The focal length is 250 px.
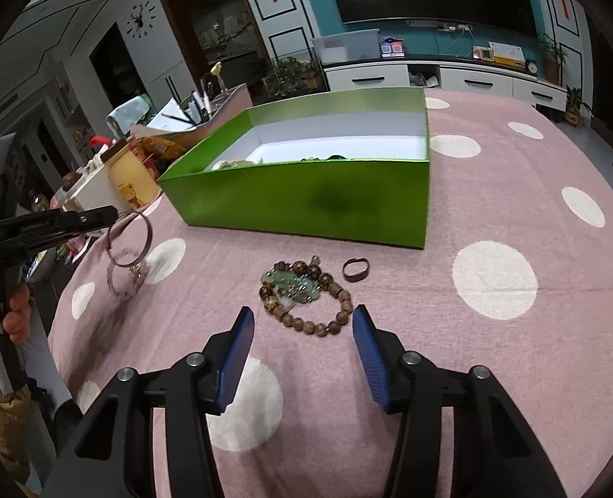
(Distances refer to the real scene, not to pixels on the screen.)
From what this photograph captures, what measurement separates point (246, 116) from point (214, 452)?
42.3 centimetres

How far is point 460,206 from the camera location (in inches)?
7.45

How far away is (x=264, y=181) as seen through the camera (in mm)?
179

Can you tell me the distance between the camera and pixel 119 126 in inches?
17.47

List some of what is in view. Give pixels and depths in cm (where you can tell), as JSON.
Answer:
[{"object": "box", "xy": [300, 201], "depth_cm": 18.3}, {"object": "small dark ring", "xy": [355, 268]}, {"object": "pink dotted cloth", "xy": [508, 229], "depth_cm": 15.7}, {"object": "brown wooden bead bracelet", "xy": [309, 328]}, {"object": "pale bead bracelet", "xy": [124, 279]}]

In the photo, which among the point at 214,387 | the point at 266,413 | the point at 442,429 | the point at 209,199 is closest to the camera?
the point at 214,387

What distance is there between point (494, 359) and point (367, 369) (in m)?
0.088

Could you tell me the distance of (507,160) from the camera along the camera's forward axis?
213 millimetres

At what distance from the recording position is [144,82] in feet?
6.595

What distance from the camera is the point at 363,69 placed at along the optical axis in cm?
136.6

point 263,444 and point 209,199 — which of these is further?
point 209,199

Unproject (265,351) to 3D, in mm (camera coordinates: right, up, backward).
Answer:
(-27, -68, -153)

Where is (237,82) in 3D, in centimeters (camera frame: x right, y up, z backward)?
(-95.4, 232.8, -279.3)

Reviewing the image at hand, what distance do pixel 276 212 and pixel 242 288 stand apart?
0.227 feet

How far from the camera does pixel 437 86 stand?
4.318 feet

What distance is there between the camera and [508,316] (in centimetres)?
11.6

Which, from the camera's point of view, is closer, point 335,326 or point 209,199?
point 335,326
